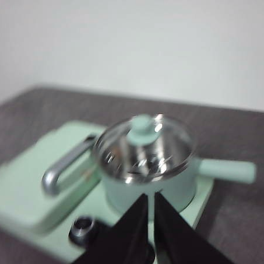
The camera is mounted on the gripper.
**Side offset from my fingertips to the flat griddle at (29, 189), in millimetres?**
Probably 194 mm left.

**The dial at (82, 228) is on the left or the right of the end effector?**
The dial at (82, 228)? left.

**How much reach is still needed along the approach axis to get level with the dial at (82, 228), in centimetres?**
Close to 19 cm.

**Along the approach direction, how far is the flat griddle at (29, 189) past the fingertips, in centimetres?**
26 cm more.

